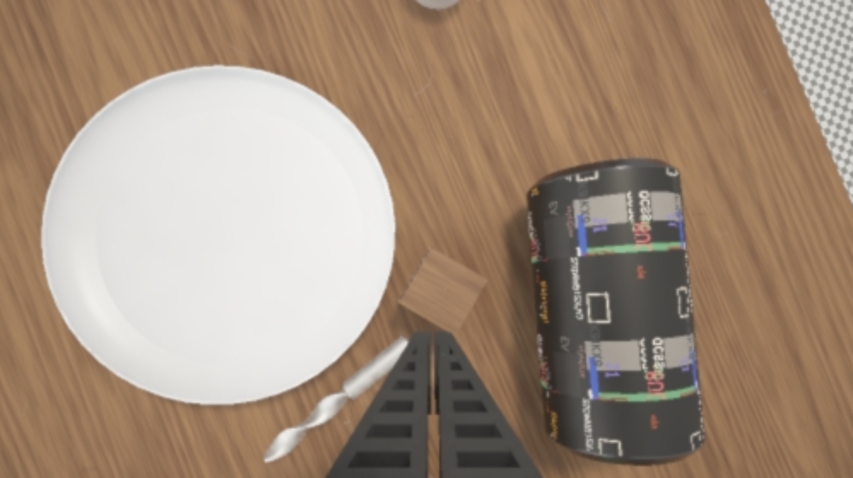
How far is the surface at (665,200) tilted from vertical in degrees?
69
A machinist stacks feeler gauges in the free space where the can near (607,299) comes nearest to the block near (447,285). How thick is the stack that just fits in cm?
2
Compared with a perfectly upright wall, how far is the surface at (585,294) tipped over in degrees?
47
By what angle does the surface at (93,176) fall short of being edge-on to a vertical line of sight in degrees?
65
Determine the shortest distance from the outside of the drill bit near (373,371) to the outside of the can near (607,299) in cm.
6
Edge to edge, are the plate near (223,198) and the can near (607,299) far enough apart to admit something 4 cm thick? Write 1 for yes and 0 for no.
1
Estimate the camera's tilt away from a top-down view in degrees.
9
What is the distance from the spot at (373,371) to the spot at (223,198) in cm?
11
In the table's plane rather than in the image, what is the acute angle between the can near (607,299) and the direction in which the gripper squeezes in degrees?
87
